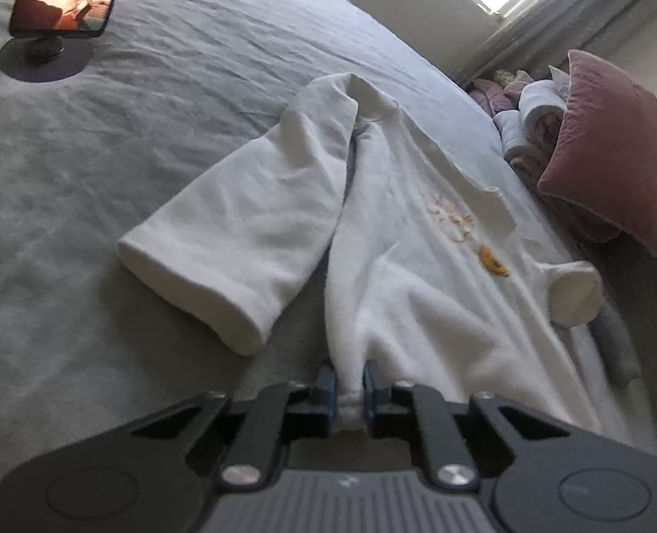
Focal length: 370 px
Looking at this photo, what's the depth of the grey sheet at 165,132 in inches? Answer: 8.0 inches
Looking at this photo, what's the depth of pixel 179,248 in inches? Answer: 6.0 inches
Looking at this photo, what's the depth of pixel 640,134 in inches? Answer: 27.0 inches
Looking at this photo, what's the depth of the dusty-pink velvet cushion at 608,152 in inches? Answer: 27.5 inches
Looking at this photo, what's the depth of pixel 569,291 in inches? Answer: 16.6 inches
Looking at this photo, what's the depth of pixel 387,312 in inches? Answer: 7.6 inches
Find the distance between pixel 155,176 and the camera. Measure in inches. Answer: 7.1 inches
